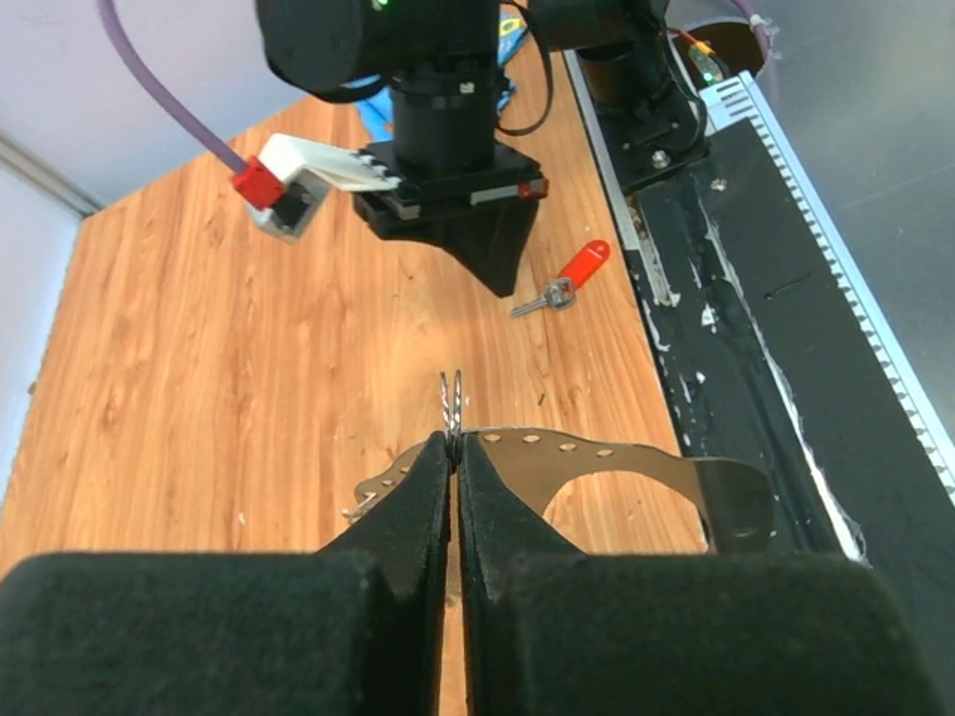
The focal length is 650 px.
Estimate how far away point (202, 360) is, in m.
0.653
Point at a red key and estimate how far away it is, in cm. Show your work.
Location: (584, 264)
Endpoints: (570, 279), (605, 242)
Size in the image = √((605 − 570)² + (279 − 242)²) = 51 px
Actual size ≈ 3.9 cm
Depth = focal length × actual size / size in the image = 650 × 3.9 / 51 = 49.7 cm
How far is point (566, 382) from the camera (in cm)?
45.3
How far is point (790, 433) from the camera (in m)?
0.372
